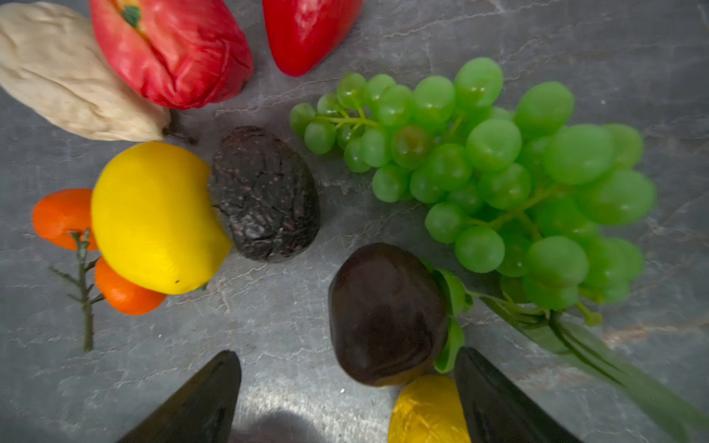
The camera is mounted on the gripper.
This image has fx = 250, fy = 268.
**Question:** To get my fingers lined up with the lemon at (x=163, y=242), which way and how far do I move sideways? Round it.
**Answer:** left: 9 centimeters

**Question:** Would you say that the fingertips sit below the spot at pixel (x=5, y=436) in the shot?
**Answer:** no

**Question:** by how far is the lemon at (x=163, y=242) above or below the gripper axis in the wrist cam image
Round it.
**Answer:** up: 2 centimeters

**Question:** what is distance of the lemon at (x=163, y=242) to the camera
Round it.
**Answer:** 12 centimeters

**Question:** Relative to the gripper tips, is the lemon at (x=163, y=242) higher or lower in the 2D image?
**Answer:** higher

